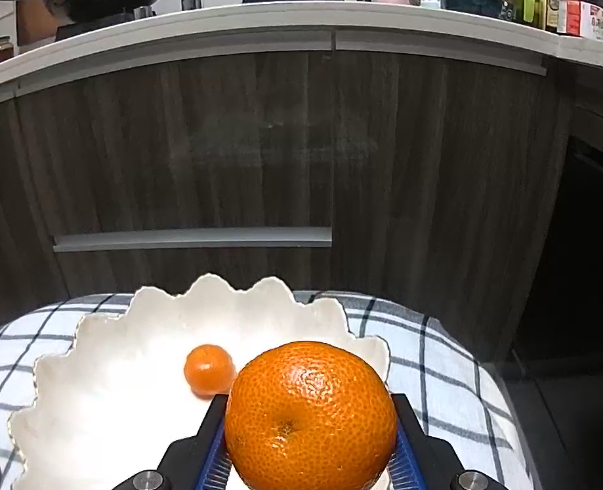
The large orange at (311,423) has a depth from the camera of 8.5 centimetres.
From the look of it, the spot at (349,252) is 73.6 centimetres from the camera.
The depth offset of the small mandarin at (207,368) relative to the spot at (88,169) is -36.1 centimetres.
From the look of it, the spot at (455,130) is 61.7 centimetres from the camera.
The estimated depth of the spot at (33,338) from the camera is 38.8 centimetres.
